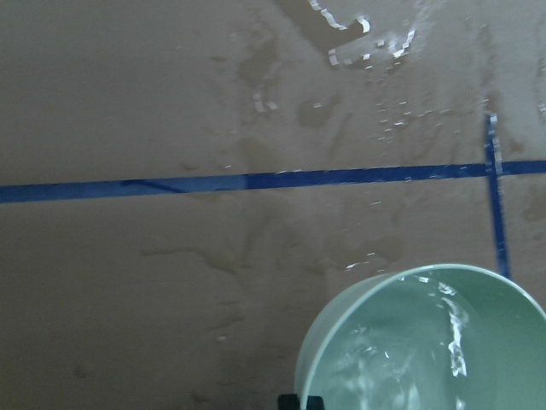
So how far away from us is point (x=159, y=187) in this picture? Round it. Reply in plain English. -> I'd estimate 0.24m.
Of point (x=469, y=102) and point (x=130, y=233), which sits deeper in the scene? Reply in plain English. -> point (x=469, y=102)
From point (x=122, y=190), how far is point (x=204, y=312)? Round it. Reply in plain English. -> That's roughly 0.09m.
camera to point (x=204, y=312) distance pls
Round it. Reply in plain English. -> Maybe 0.24m.
